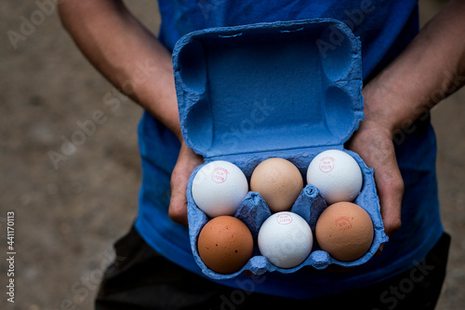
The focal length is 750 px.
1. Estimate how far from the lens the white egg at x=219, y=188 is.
0.602 m
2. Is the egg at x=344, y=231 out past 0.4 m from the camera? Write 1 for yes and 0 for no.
1
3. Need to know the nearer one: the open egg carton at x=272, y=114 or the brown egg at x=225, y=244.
the brown egg
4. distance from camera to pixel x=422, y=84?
0.613 m
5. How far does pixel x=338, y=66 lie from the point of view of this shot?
0.623 m
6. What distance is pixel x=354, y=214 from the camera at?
0.582 m
